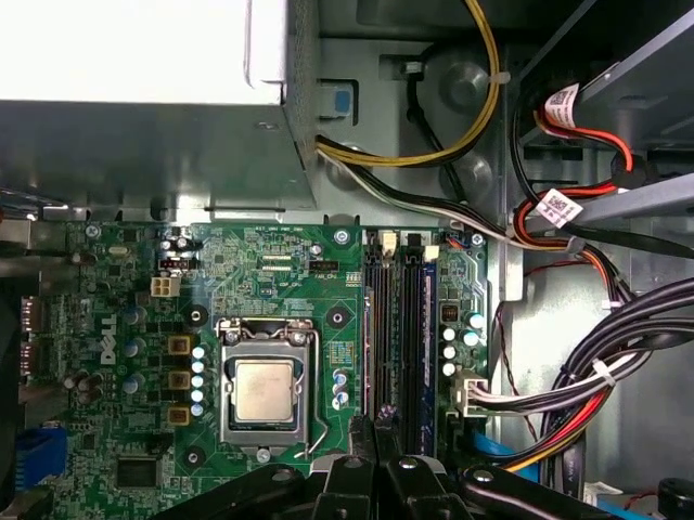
Query: x, y, z in cm of the CPU socket relative to the camera (x forward, y left, z up)?
Result: (22.2, 4.2, -4.5)
